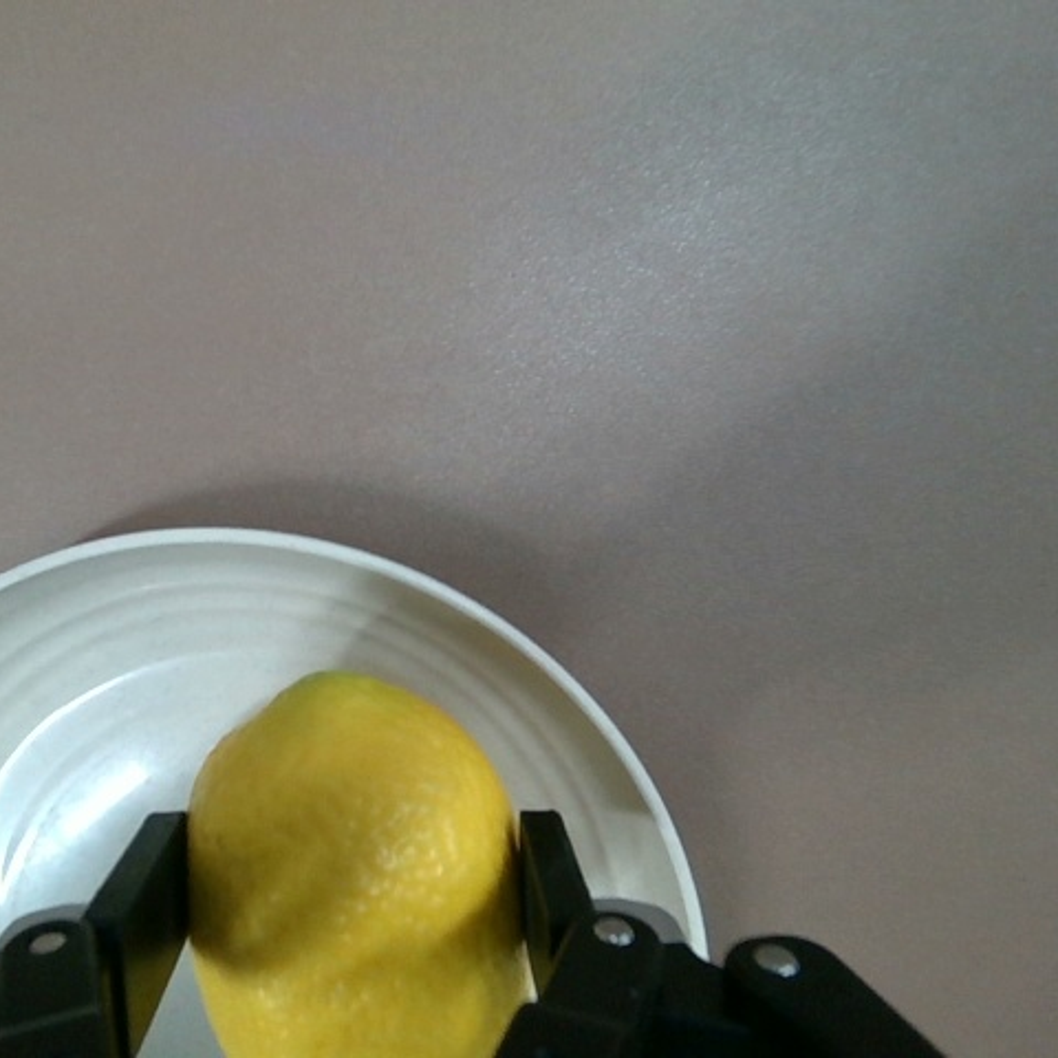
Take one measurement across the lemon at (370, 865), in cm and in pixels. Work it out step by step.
Physical span: about 5.5 cm
Opposite edges: (190, 865), (514, 865)
Span in the image = 514 - 190 = 324 px
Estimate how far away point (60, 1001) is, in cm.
9.7
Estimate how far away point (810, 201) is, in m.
0.184
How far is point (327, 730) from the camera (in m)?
0.145
